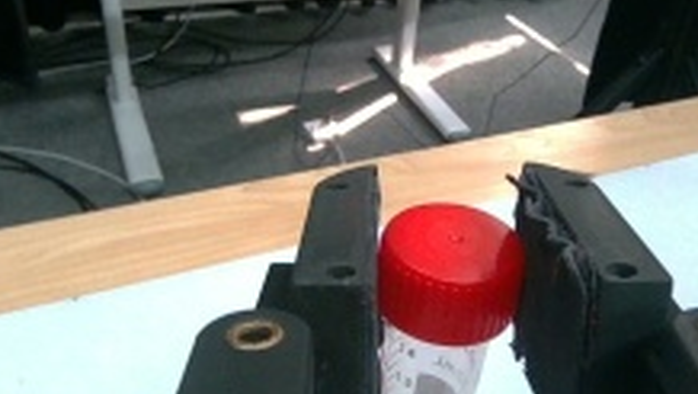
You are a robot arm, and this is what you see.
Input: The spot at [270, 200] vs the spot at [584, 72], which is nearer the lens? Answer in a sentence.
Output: The spot at [270, 200] is closer.
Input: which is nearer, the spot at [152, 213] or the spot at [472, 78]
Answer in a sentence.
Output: The spot at [152, 213] is closer to the camera.
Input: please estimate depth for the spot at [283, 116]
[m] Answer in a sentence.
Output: I'd estimate 1.75 meters.
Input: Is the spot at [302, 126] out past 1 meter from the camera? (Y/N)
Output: Y
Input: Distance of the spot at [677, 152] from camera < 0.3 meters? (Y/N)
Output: N
